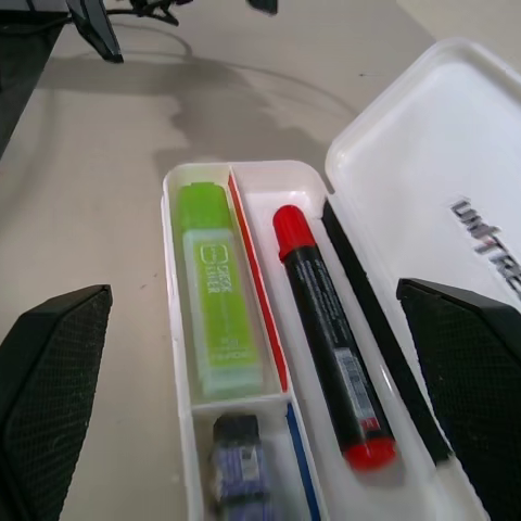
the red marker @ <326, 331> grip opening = 1.8 cm
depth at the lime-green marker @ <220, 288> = 19.2 cm
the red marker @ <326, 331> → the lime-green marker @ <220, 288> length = 4.9 cm
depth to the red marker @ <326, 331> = 17.6 cm
